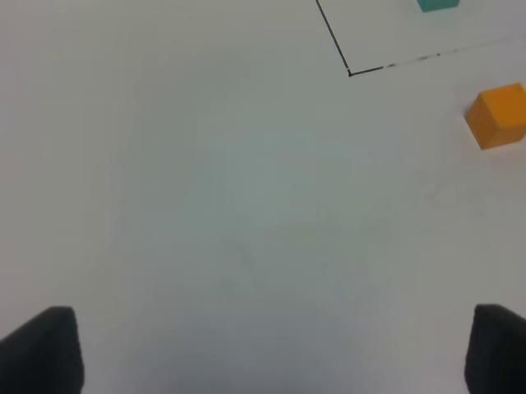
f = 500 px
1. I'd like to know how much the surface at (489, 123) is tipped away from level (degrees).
88°
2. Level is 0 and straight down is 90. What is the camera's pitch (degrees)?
65°
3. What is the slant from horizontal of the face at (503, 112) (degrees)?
2°
